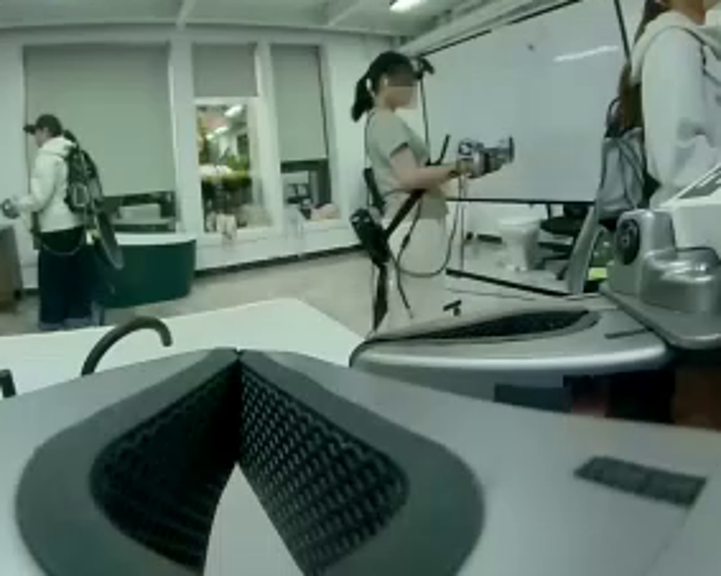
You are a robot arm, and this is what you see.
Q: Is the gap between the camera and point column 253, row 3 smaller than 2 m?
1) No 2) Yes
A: 1
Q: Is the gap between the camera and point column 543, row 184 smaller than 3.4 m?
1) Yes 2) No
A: 1
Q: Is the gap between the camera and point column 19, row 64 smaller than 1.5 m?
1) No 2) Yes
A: 1
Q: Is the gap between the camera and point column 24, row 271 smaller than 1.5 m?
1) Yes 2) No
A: 2
